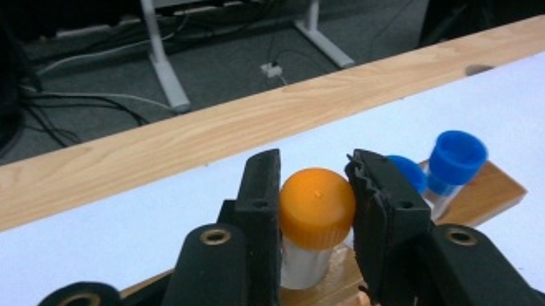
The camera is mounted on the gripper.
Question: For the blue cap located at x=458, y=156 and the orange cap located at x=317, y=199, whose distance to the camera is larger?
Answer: the blue cap

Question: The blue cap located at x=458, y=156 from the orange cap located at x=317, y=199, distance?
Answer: 5.4 cm

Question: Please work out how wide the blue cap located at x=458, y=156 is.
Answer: 1.5 cm

